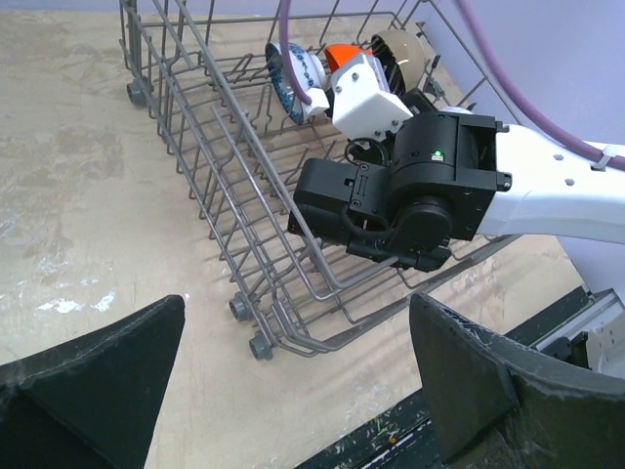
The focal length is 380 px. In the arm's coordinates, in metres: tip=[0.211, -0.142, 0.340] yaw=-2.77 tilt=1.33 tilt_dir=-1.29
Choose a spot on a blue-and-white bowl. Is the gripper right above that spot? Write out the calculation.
Blue-and-white bowl: at (307, 63)
Going straight down, the gripper lands at: (208, 389)
Gap right in the picture ≈ 0.065 m
Gap up in the picture ≈ 0.388 m
Picture right, in the arm's axes = (cos(yaw), sin(yaw)) = (cos(-2.77), sin(-2.77)) = (-0.932, -0.363)
Picture up, in the arm's axes = (-sin(yaw), cos(yaw)) = (0.363, -0.932)
Move = gap right * picture right + gap up * picture up = 0.065 * (-0.932, -0.363) + 0.388 * (0.363, -0.932) = (0.080, -0.385) m
New position = tip + move = (0.211, -0.142) + (0.080, -0.385) = (0.291, -0.527) m
Distance to move = sqrt(0.080^2 + (-0.385)^2) = 0.393 m
Lined up (within 0.02 m)? 0.393 >= 0.02, so no
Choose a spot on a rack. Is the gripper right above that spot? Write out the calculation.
Rack: at (309, 312)
Going straight down, the gripper lands at: (208, 389)
Gap right in the picture ≈ 0.118 m
Gap up in the picture ≈ 0.099 m
Picture right, in the arm's axes = (cos(yaw), sin(yaw)) = (cos(-2.77), sin(-2.77)) = (-0.932, -0.363)
Picture up, in the arm's axes = (-sin(yaw), cos(yaw)) = (0.363, -0.932)
Move = gap right * picture right + gap up * picture up = 0.118 * (-0.932, -0.363) + 0.099 * (0.363, -0.932) = (-0.074, -0.135) m
New position = tip + move = (0.211, -0.142) + (-0.074, -0.135) = (0.137, -0.277) m
Distance to move = sqrt((-0.074)^2 + (-0.135)^2) = 0.154 m
Lined up (within 0.02 m)? 0.154 >= 0.02, so no
